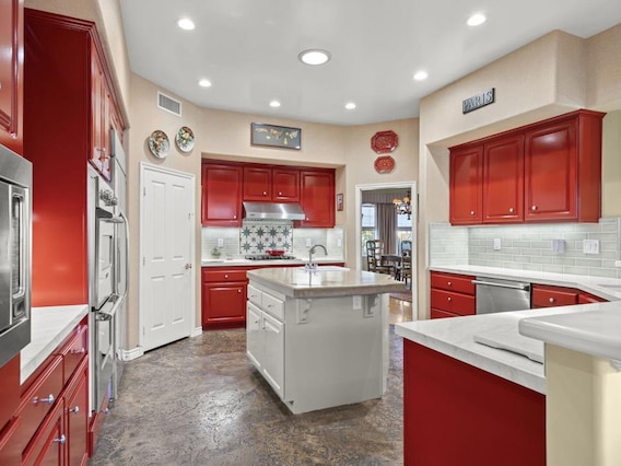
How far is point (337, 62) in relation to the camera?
353cm

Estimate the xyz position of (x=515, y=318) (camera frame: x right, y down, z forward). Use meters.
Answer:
(0.79, 0.33, 1.44)

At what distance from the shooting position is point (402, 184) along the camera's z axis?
509 centimetres

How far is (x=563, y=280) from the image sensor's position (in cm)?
306

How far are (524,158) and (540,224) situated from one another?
68 cm

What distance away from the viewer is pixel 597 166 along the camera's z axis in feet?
10.6

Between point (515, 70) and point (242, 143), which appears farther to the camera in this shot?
point (242, 143)

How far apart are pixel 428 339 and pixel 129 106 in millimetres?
3566

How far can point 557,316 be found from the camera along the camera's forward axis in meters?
0.73

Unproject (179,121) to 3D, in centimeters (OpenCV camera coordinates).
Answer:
(-154, -130, 422)

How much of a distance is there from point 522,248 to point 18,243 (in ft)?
14.2

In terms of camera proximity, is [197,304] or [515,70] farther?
[197,304]

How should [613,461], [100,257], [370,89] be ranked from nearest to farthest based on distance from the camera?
[613,461] < [100,257] < [370,89]

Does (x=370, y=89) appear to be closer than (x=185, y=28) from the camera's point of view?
No

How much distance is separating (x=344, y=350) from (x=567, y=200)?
7.89 feet

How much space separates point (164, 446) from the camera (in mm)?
2106

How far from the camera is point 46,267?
1.78 meters

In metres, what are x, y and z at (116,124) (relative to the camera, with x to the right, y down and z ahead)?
(-1.64, -0.92, 3.02)

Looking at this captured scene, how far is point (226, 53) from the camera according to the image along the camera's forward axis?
3296mm

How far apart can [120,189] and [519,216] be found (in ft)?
12.4

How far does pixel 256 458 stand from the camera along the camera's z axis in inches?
79.2

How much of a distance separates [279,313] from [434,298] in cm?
243

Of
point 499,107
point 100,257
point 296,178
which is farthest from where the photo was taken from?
point 296,178
